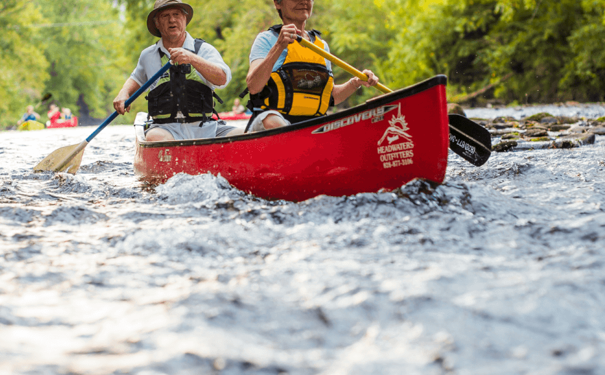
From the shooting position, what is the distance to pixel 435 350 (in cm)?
227

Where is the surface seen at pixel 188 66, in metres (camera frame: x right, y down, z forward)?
(-1.06, -1.13, 6.26)

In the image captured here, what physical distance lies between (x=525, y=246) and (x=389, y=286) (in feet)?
3.35

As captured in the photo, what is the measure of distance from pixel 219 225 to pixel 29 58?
35.0 metres

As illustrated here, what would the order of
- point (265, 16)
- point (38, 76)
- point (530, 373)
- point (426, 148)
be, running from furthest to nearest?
1. point (38, 76)
2. point (265, 16)
3. point (426, 148)
4. point (530, 373)

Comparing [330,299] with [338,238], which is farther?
[338,238]

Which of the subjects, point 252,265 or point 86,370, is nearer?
point 86,370

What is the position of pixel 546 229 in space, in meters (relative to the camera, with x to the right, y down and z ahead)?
(1.39, 0.24, 3.89)

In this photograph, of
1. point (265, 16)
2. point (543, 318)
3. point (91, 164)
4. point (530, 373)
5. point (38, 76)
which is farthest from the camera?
point (38, 76)

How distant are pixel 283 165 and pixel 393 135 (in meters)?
0.86

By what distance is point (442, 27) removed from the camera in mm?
23012

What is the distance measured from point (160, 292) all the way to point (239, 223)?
4.55ft

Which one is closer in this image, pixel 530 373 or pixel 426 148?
pixel 530 373

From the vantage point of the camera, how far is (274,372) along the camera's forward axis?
7.05ft

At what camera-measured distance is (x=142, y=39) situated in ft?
104

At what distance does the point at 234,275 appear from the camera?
10.7ft

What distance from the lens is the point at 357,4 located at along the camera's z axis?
2610 centimetres

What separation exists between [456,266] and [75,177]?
555cm

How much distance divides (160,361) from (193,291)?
0.78m

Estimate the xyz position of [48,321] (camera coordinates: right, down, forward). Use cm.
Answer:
(-99, 52, 264)

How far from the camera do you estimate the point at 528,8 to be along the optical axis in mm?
19349

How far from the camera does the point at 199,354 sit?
90.3 inches

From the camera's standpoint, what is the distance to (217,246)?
3.85 m
